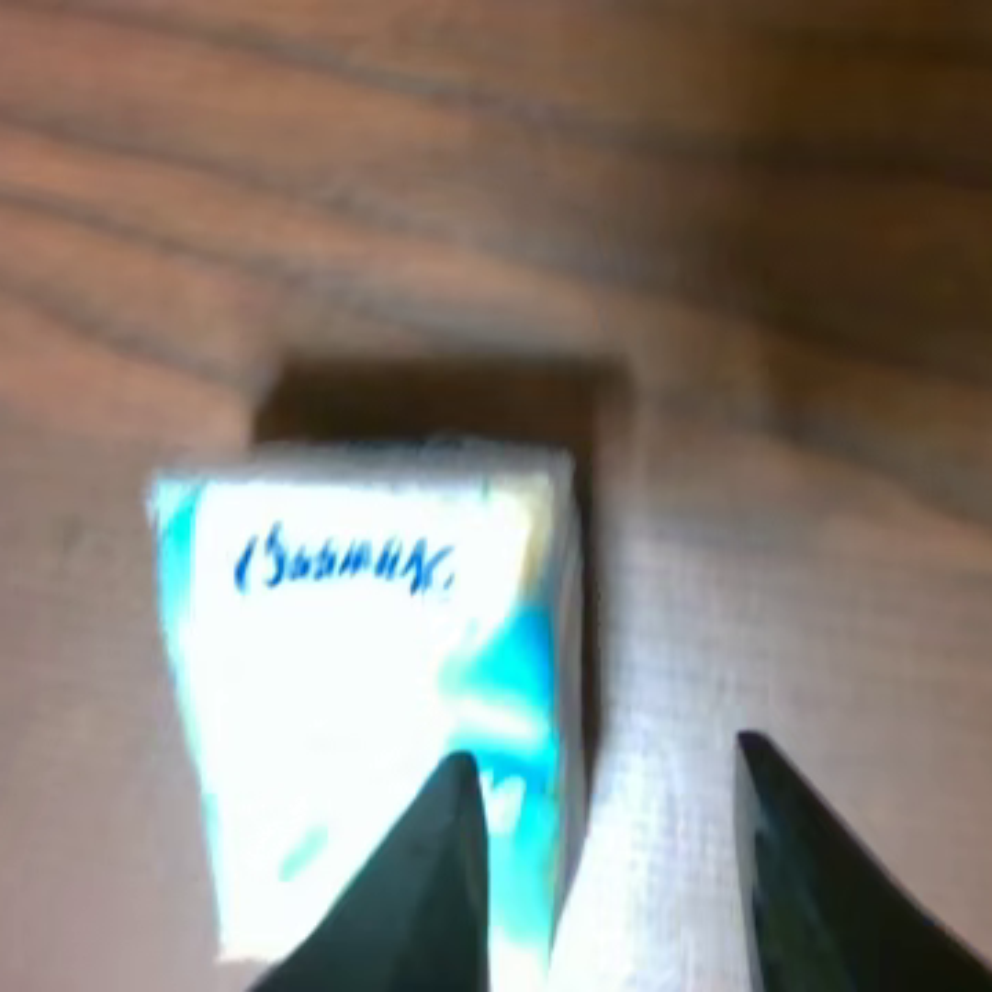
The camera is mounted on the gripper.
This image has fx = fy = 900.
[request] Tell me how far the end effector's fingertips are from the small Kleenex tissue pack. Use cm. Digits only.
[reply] 4.0
